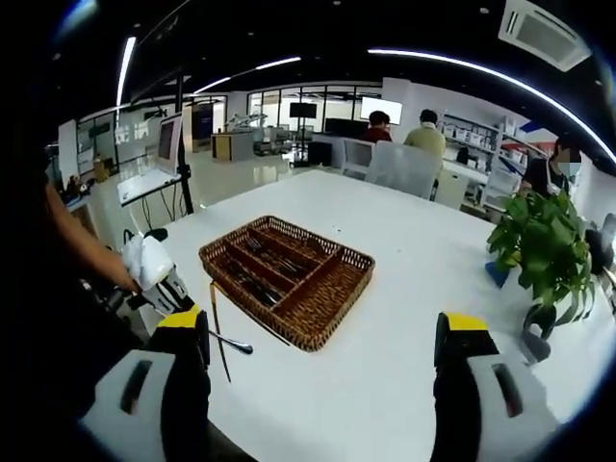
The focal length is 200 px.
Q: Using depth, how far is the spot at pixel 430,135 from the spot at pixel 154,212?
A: Around 151.0 in
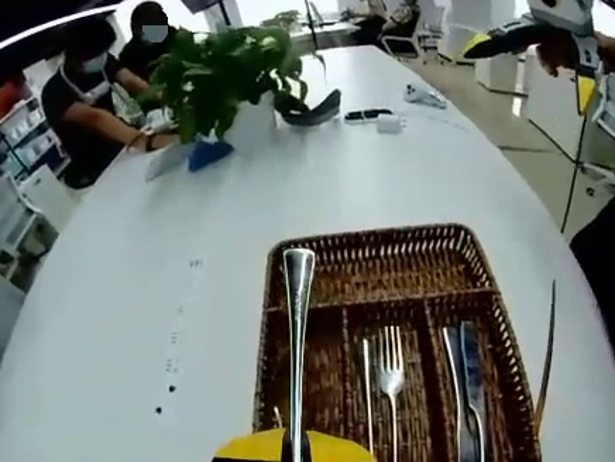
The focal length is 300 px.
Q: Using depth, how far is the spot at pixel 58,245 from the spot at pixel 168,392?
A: Around 24.6 in
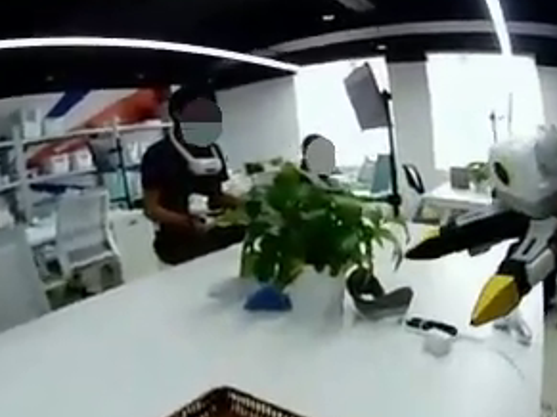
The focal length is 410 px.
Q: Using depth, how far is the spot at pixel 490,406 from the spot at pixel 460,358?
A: Around 6.1 in
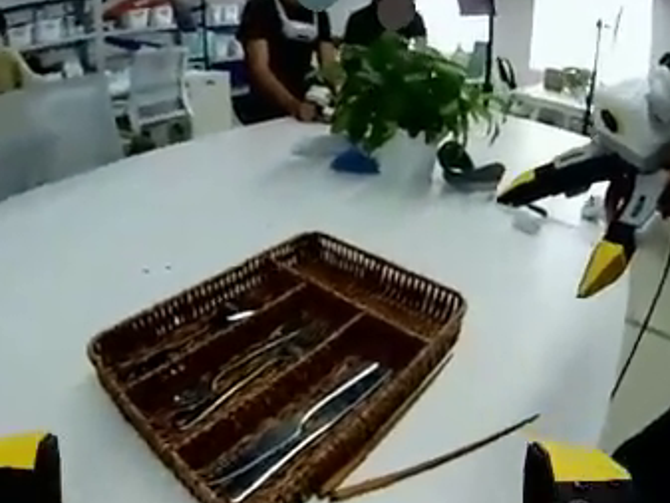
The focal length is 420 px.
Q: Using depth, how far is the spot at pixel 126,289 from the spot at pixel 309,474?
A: Around 13.9 in
